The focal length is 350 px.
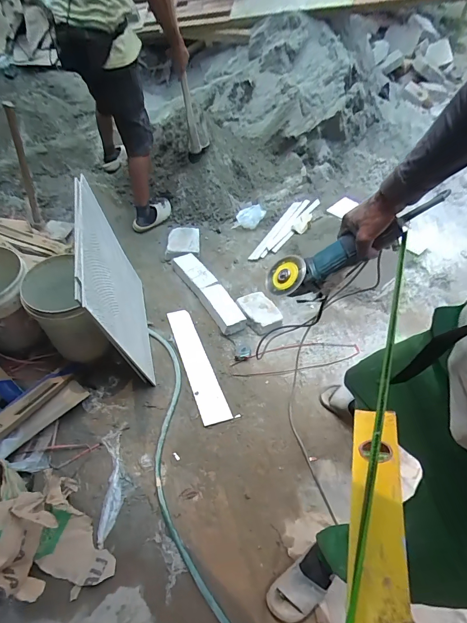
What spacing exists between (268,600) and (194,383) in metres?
0.81

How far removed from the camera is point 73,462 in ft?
3.96

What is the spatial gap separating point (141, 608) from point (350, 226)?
1186mm

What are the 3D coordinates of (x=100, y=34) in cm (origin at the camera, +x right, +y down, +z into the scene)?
(-56.4, -111.0, 162.5)

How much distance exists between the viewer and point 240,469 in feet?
4.10

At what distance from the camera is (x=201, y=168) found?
2402 millimetres

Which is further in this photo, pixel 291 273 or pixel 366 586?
pixel 291 273

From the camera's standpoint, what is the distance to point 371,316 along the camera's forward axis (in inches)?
74.29

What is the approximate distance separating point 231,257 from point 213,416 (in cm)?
99.3

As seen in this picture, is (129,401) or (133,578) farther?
(129,401)

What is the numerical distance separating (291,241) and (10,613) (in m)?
2.13

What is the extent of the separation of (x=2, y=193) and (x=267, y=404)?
6.569 ft

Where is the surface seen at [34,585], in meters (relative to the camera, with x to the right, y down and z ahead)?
(-0.516, 0.710, 0.765)

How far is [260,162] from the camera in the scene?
2.81 m

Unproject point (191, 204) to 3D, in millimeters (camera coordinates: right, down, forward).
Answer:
(-275, -624, 2308)

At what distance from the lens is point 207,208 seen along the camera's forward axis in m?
2.31

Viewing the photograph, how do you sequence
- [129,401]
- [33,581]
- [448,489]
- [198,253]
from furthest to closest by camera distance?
1. [198,253]
2. [129,401]
3. [33,581]
4. [448,489]

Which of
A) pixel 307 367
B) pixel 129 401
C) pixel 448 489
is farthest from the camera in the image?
pixel 307 367

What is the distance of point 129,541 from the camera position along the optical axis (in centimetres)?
103.8

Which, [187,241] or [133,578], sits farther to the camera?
[187,241]

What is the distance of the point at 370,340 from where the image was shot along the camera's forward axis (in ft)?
5.79

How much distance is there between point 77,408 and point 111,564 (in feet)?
1.97

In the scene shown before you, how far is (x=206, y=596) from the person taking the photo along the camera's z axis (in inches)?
37.21
